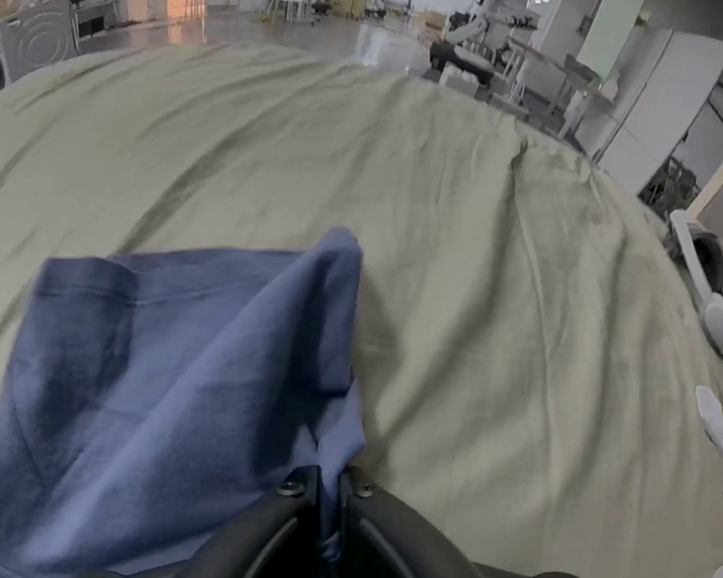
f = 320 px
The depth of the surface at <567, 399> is sixteen centimetres.
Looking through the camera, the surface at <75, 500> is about seven centimetres away.
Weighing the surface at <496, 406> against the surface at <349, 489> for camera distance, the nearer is the surface at <349, 489>.
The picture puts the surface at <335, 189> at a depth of twenty-one centimetres.
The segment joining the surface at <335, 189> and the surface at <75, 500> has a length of twenty-two centimetres.
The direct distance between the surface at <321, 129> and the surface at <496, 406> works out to twenty-five centimetres.
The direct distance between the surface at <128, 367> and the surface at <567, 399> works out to twenty-three centimetres.
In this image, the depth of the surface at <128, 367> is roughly eleven centimetres.
